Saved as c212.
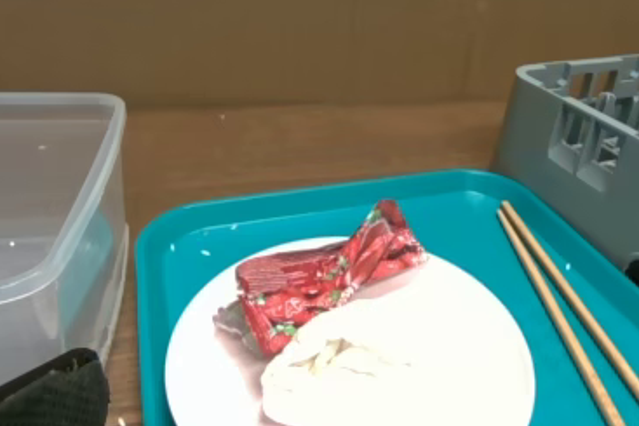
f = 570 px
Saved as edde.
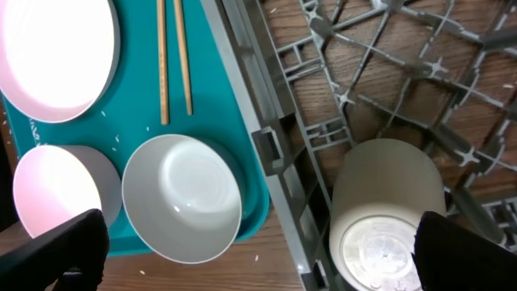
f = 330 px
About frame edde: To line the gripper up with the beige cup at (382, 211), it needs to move 60 mm to the right.
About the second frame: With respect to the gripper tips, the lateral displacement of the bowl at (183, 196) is 80 mm to the left.
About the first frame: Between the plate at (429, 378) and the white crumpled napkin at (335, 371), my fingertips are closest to the white crumpled napkin.
